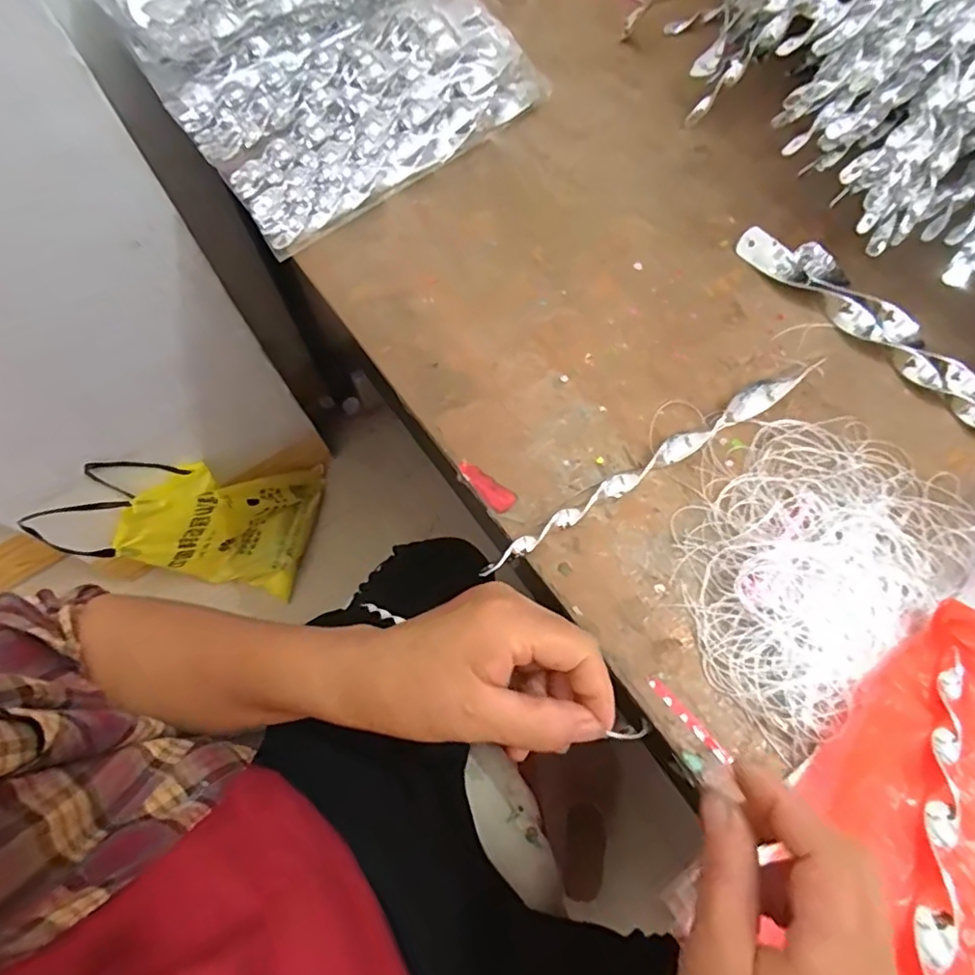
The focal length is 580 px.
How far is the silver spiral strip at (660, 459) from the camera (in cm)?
40.4
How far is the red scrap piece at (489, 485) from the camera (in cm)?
41.2
